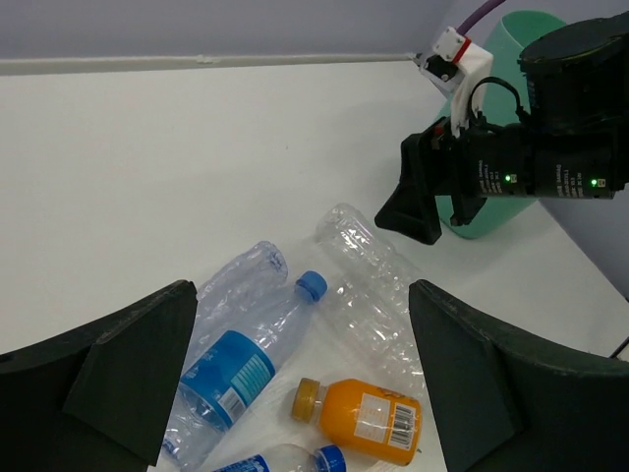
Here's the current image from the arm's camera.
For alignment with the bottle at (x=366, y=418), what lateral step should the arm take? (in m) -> right by 0.050 m
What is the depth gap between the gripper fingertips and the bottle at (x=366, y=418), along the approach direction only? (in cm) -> 1.1 cm
